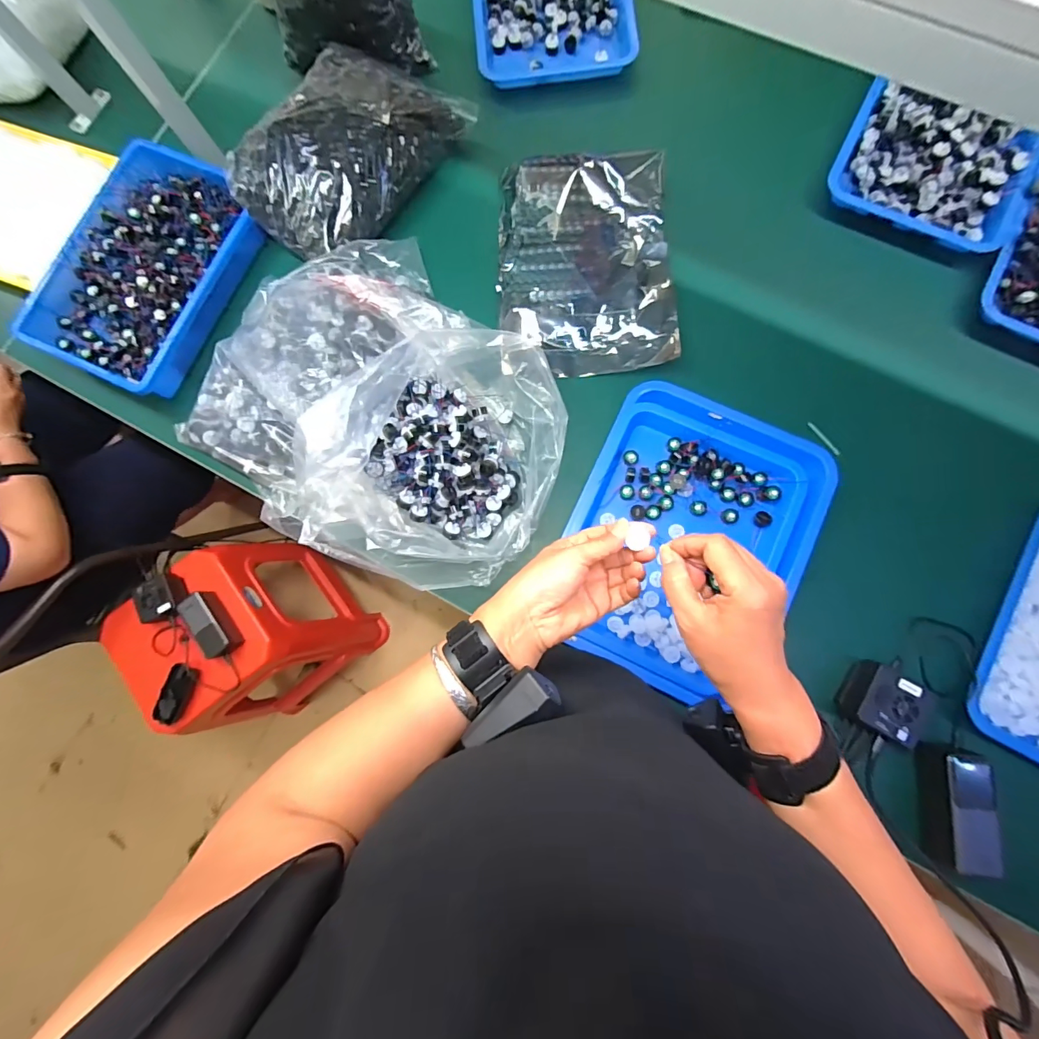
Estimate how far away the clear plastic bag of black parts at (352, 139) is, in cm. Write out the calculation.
Endpoints: (408, 73), (269, 235)
Physical size ~ 33.0 cm
Size in the image = sqrt((408 - 269)**2 + (235 - 73)**2) = 213 px
Focal length ~ 440 px
Depth = focal length * physical size / size in the image = 440 * 33.0 / 213 = 68.2 cm
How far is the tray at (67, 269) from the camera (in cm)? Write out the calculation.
Endpoints: (209, 164), (87, 372)
Physical size ~ 37.5 cm
Size in the image = sqrt((209 - 87)**2 + (372 - 164)**2) = 241 px
Depth = focal length * physical size / size in the image = 440 * 37.5 / 241 = 68.5 cm
